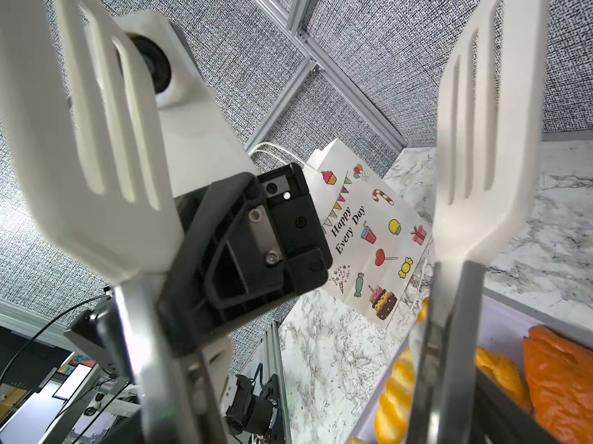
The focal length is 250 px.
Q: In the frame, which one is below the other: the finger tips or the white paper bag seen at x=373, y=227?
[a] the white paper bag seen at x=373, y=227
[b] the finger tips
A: [b] the finger tips
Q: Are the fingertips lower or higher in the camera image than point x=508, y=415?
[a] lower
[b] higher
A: [b] higher
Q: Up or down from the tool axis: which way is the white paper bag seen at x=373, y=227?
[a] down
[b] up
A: [a] down
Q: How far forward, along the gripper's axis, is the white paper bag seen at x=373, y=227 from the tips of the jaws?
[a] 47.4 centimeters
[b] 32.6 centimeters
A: [b] 32.6 centimeters
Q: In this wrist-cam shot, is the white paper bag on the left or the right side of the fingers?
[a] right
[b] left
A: [a] right
